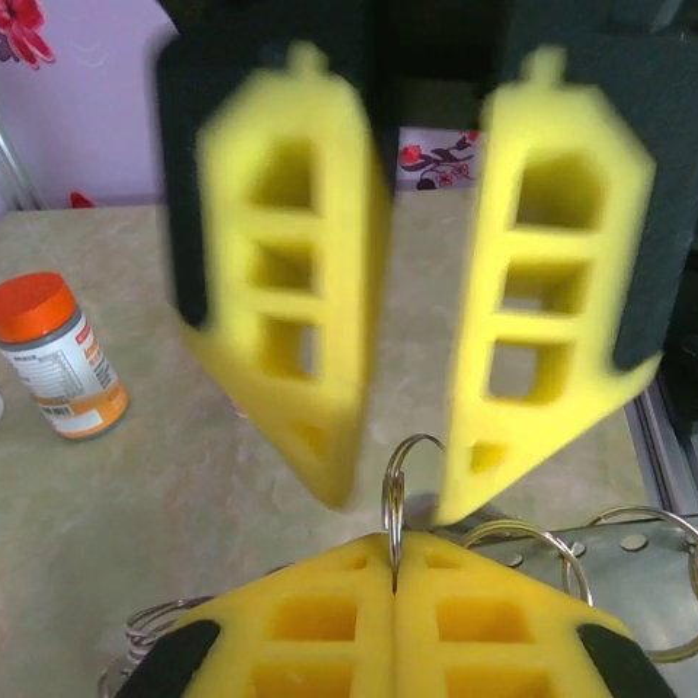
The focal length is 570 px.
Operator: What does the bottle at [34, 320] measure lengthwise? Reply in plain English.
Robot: The estimated length of the bottle at [34, 320] is 4.5 inches.
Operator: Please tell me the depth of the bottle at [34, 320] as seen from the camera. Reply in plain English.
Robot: Measured from the camera, the bottle at [34, 320] is 13.4 inches away.
